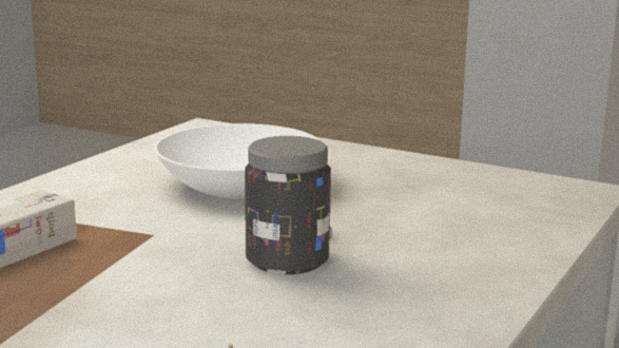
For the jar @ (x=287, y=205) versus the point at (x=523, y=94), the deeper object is the point at (x=523, y=94).
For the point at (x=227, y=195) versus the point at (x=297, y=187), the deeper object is the point at (x=227, y=195).
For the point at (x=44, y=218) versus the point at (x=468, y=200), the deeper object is the point at (x=468, y=200).
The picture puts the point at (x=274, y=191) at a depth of 31 inches.
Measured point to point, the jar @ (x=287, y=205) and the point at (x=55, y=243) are 9 inches apart.
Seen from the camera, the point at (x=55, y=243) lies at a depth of 34 inches.
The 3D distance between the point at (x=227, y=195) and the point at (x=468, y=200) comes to 10 inches.
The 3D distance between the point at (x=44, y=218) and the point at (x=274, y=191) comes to 8 inches.
